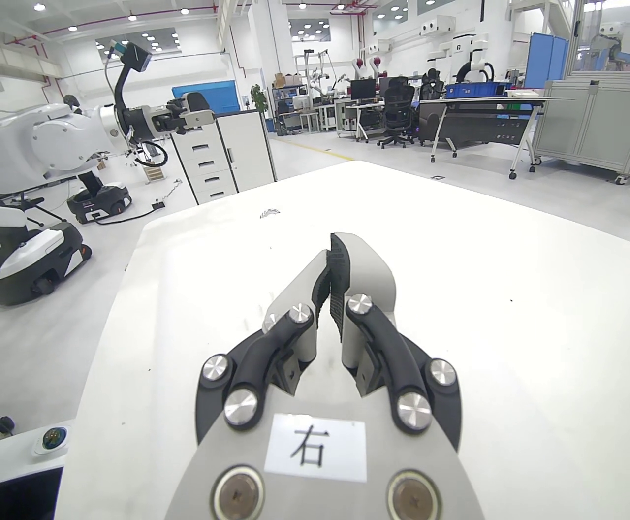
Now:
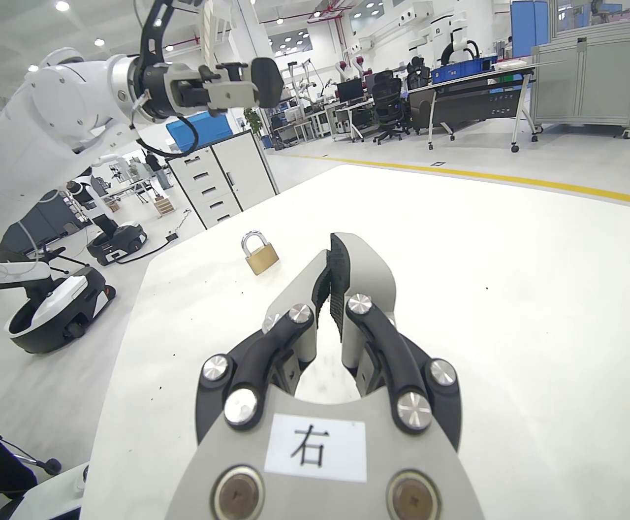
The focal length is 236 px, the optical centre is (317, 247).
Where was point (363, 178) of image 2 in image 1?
[382, 175]
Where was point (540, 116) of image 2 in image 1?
[541, 149]
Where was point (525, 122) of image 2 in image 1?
[526, 152]
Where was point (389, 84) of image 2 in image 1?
[402, 90]
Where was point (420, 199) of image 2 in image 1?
[444, 203]
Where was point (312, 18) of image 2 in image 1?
[335, 10]
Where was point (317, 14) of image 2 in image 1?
[341, 6]
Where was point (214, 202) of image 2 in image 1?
[209, 177]
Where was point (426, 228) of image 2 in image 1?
[453, 231]
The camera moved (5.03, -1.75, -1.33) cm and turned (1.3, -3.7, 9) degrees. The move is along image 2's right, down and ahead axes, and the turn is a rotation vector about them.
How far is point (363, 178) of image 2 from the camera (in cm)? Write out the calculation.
Same point in image 1: (382, 175)
Lens distortion: small
With the camera's turn undone = (382, 175) rotated by (-1.3, 3.7, -9) degrees = (386, 169)
Disparity in x = 386 − 363 = 23 px
Pixels from centre = 386 − 317 = 69 px
Depth = (focal length × move right − pixels from centre × move ahead) ÷ disparity = (236 × 5.03 − 69 × (-1.33)) ÷ 23 = (1187.08 − (-91.77)) ÷ 23 = 1278.85 ÷ 23 = 55.6 cm
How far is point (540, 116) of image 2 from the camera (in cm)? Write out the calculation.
Same point in image 1: (541, 149)
Lens distortion: too large to triangulate
Depth by eye ≈ 226.5 cm
